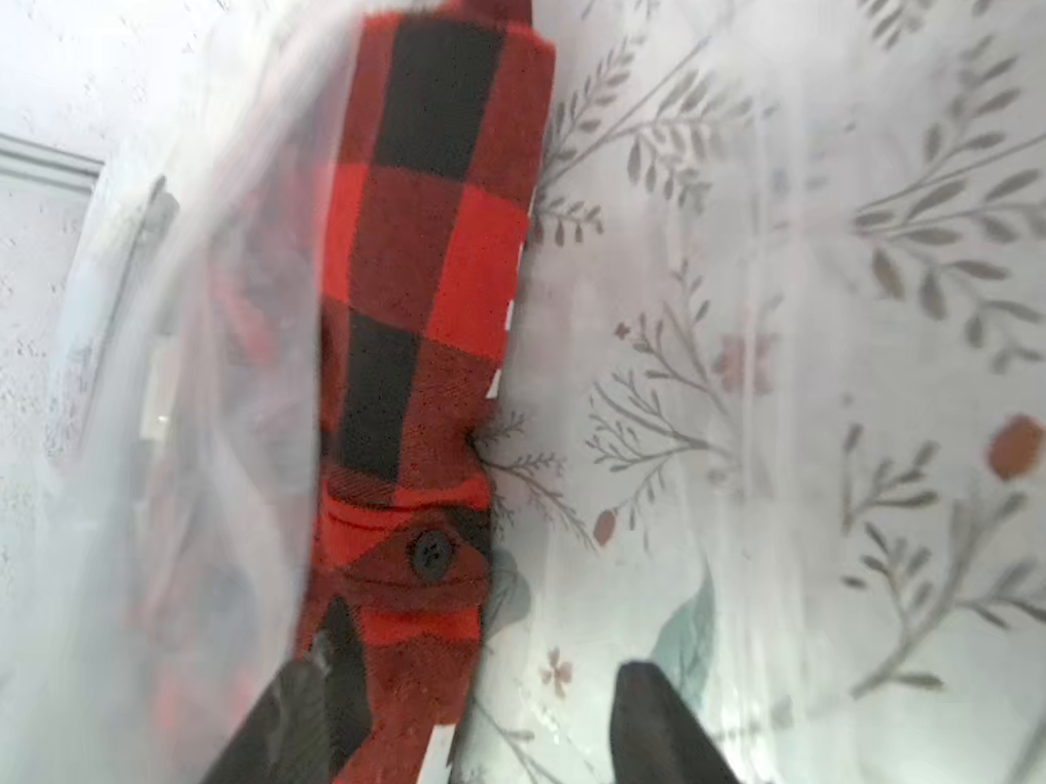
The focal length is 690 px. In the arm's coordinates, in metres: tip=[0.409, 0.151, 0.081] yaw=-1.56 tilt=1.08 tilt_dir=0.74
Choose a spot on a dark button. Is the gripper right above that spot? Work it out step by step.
Dark button: pixel (431, 553)
Where the gripper would land: (749, 646)
Offset right in the image ≈ -0.079 m
Offset up in the image ≈ 0.013 m
Image right, in the arm's axes = (cos(yaw), sin(yaw)) = (cos(-1.56), sin(-1.56)) = (0.011, -1.000)
Image up, in the arm's axes = (-sin(yaw), cos(yaw)) = (1.000, 0.011)
Move = offset right * image right + offset up * image up = -0.079 * (0.011, -1.000) + 0.013 * (1.000, 0.011) = (0.012, 0.079) m
Target = tip + move = (0.409, 0.151) + (0.012, 0.079) = (0.421, 0.230) m
Distance to move = sqrt(0.012^2 + 0.079^2) = 0.080 m
Lined up (within 0.02 m)? 0.080 >= 0.02, so no
